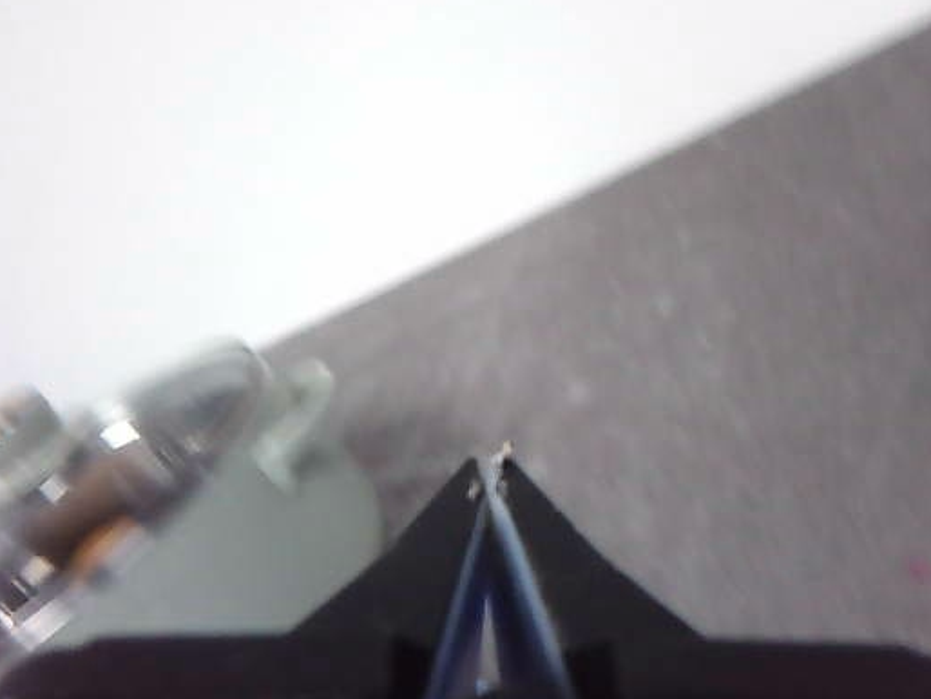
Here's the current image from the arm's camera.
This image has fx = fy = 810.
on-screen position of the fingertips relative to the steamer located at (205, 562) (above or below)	above
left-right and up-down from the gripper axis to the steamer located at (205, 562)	12.5 cm left / 15.9 cm down
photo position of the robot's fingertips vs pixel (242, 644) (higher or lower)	higher
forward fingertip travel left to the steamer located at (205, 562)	18.5 cm
